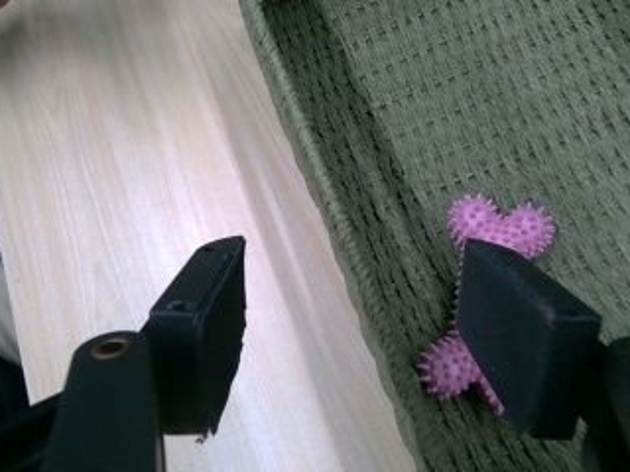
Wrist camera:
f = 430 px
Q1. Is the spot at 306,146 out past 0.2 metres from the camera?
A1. no

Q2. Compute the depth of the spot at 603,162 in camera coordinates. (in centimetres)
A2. 27.1 centimetres

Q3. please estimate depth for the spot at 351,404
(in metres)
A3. 0.259 metres

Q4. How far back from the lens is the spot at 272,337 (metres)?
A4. 0.276 metres

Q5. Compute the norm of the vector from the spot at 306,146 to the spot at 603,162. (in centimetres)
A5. 21.0 centimetres

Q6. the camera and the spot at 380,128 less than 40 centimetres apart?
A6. yes

